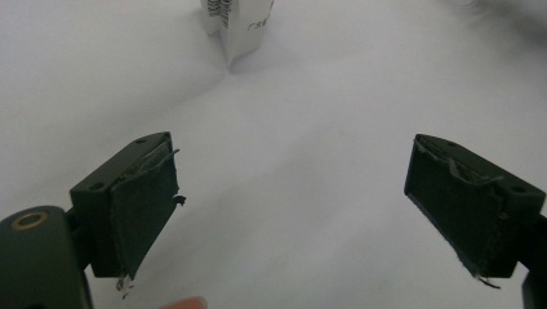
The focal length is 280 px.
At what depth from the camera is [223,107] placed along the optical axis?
167 mm

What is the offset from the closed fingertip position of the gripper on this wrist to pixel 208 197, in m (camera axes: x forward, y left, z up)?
(0.027, 0.042, -0.019)

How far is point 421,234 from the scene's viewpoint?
0.156 metres

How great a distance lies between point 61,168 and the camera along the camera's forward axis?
129 millimetres

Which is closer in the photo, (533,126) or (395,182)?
(395,182)

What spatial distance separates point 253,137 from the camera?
162 millimetres

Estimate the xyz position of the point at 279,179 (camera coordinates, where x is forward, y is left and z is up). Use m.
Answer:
(0.152, -0.003, -0.013)

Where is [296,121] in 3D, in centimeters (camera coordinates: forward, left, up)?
(17.5, -1.4, 2.1)

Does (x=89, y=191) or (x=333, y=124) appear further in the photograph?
(x=333, y=124)

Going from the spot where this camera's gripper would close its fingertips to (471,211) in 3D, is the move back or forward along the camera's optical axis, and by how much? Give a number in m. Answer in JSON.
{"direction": "back", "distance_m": 0.039}

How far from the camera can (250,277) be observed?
4.93 inches

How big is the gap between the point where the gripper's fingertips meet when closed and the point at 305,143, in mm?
58

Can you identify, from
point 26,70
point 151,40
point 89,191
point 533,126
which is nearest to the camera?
point 89,191

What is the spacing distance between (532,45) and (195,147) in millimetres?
375

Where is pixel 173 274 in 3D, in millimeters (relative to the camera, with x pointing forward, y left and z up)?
(119, 42, -51)

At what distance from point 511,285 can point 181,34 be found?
0.823ft

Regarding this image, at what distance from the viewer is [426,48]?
252 mm

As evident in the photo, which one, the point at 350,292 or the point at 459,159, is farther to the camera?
the point at 350,292

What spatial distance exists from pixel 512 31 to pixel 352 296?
353 mm

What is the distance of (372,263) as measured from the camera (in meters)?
0.142

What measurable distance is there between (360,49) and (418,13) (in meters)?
0.108

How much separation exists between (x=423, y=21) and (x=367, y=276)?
0.257 meters

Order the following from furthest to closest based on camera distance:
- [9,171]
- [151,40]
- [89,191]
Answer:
[151,40] → [9,171] → [89,191]

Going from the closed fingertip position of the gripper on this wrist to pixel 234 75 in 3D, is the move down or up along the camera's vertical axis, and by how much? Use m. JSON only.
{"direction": "up", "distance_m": 0.054}

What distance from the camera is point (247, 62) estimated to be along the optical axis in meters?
0.190

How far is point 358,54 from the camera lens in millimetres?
223
